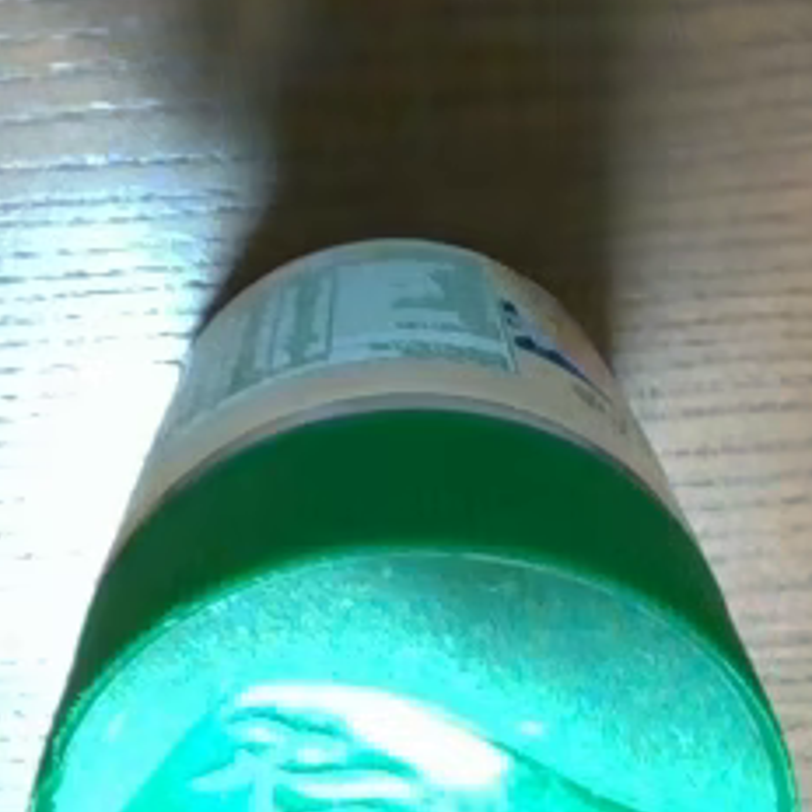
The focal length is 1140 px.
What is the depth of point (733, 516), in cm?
18.2
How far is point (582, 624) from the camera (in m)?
0.089
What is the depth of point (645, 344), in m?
0.171
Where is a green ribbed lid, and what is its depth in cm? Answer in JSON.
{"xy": [418, 750], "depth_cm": 9.1}
